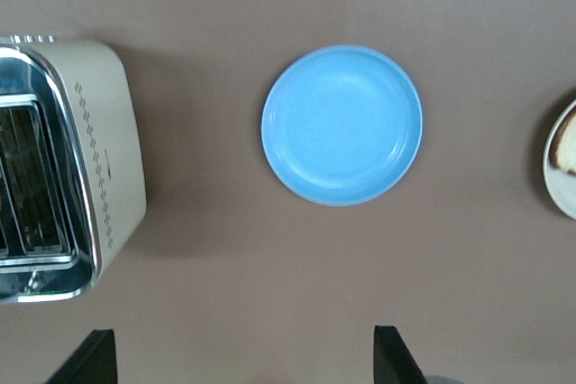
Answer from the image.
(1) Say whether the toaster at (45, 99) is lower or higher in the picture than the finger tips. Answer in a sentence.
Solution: In the picture, the toaster at (45, 99) appears higher than the finger tips.
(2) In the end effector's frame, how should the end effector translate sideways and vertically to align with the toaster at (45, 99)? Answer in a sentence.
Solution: The in-plane displacement from the gripper axis to the toaster at (45, 99) amounts to 18.6 cm to the left and 10.5 cm up.
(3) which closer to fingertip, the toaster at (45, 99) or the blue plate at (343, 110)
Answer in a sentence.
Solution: The toaster is the closer one.
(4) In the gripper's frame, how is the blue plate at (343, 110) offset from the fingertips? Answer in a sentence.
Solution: The gripper should go 9.4 cm to the right, 10.4 cm up and 39.4 cm forward.
